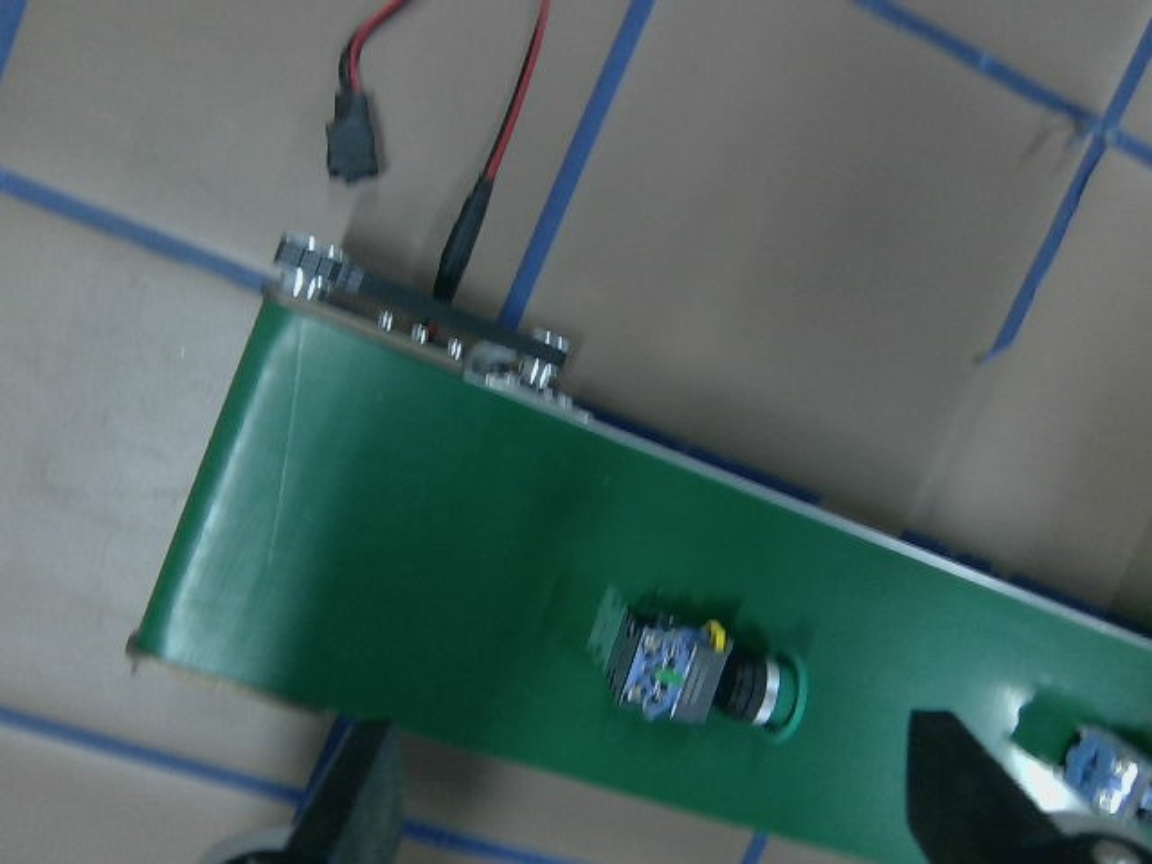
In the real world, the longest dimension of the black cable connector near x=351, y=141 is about 0.04 m.
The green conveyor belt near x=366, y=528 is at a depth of 0.33 m.
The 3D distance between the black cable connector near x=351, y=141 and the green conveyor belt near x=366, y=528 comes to 0.17 m.
